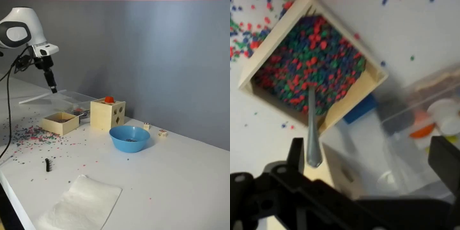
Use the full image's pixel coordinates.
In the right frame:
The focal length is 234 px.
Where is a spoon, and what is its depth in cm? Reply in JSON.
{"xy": [313, 134], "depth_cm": 32.5}
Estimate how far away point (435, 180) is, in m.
0.579
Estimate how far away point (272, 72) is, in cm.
29.1
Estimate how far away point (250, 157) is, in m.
0.420
